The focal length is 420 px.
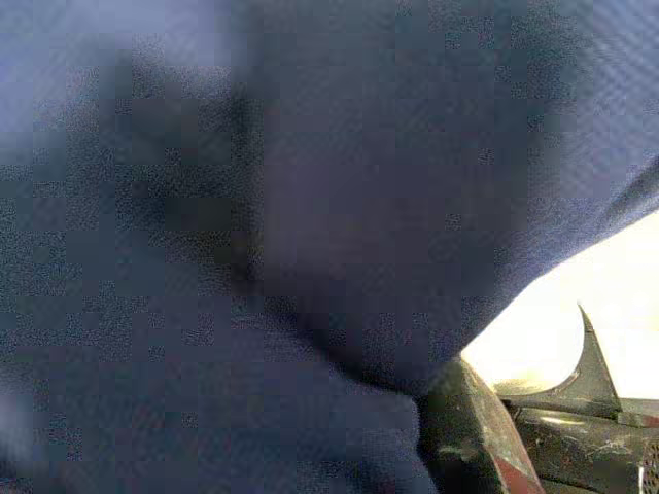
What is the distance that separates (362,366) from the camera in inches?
2.60

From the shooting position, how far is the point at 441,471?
0.066m

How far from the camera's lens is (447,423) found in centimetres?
6.8

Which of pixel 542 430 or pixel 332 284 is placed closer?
pixel 332 284

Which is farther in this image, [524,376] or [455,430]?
[524,376]

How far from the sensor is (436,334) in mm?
64

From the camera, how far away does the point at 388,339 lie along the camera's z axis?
6.4 centimetres

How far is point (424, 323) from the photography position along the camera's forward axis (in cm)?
6.2

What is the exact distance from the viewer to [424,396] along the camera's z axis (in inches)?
2.79

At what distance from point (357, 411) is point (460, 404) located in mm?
19

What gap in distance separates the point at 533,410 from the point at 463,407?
218 mm

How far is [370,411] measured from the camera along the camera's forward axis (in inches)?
2.40

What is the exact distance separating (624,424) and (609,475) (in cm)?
2.8

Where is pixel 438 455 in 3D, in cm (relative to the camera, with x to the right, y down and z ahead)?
(1.7, 3.3, 6.7)

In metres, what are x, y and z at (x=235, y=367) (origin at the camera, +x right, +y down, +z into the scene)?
(-0.014, 0.017, 0.060)

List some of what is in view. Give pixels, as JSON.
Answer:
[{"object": "garment", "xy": [258, 237]}]
